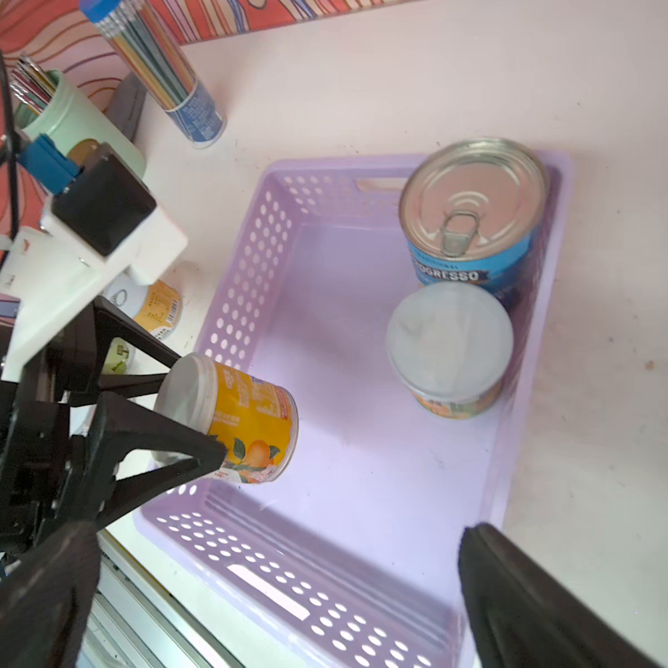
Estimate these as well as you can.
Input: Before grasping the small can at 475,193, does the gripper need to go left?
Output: No
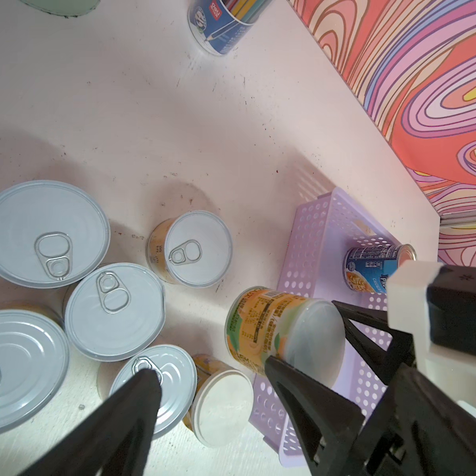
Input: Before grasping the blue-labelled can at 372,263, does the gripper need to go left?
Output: No
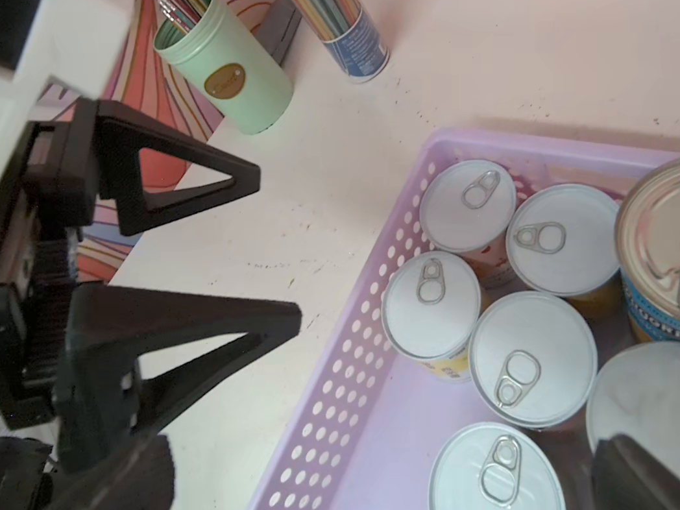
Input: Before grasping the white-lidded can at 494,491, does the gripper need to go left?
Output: No
